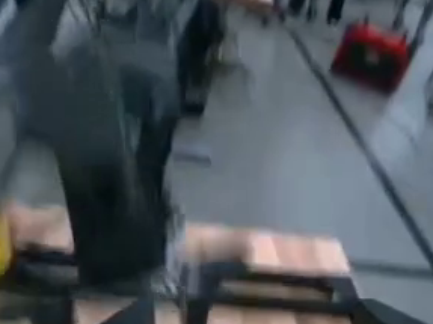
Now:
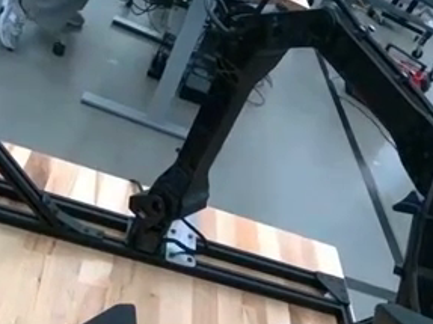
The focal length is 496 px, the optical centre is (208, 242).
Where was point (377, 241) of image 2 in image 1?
[390, 219]
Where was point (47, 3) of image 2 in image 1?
[14, 47]
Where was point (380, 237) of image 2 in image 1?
[392, 214]
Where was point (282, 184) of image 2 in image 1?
[282, 179]
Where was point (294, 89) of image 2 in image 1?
[276, 79]
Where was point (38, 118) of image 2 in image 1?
[24, 161]
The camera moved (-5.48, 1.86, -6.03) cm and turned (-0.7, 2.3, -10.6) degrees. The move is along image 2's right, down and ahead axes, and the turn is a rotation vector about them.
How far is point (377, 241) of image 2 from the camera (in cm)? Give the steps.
Same point in image 1: (390, 219)
Lens distortion: small
With the camera's turn undone = (390, 219) rotated by (0.7, -2.3, 10.6) degrees = (370, 245)
Shift in x = 370 - 377 = -7 px, too small to triangulate
Estimated depth: about 246.6 cm
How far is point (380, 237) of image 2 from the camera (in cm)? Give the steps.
Same point in image 1: (392, 214)
Lens distortion: small
With the camera's turn undone = (392, 214) rotated by (0.7, -2.3, 10.6) degrees = (372, 240)
Shift in x = 372 - 380 = -8 px, too small to triangulate
Estimated depth: about 250.2 cm
